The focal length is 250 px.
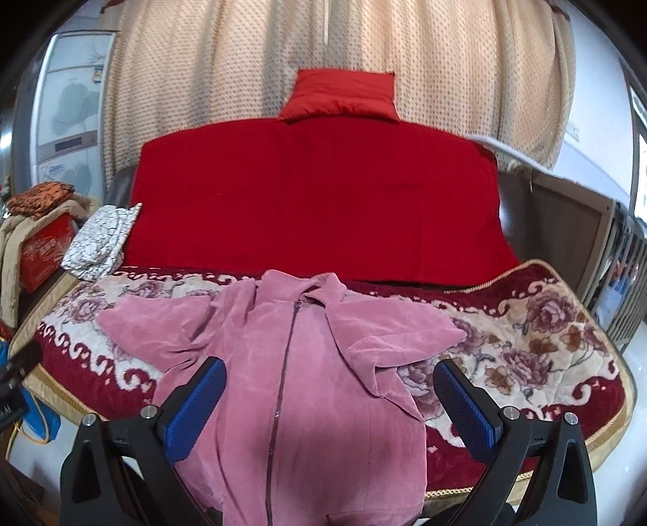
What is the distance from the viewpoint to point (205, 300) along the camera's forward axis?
414 millimetres

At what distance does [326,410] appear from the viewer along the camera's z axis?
0.933ft

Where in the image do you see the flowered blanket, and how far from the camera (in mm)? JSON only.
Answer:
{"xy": [526, 344], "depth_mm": 417}

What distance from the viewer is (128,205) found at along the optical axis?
72.7 centimetres

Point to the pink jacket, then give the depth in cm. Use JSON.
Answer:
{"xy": [290, 363], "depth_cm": 33.4}

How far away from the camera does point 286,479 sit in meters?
0.212

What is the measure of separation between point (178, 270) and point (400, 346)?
0.618m

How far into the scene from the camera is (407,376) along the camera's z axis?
35.3 cm

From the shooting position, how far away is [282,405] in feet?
0.923

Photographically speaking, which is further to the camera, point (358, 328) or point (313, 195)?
point (313, 195)

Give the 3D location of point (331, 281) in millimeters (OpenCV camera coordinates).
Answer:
(7, -8, 494)

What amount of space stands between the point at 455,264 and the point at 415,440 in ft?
1.678

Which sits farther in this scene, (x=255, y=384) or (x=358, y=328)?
(x=358, y=328)

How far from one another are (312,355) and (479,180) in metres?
0.748

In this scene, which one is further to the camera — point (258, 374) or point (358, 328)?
point (358, 328)

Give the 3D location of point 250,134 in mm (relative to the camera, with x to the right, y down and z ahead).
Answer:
(-258, -498, 686)

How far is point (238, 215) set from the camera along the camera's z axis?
2.206 ft

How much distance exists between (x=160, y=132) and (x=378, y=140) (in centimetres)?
100.6

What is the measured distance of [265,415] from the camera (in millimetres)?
268
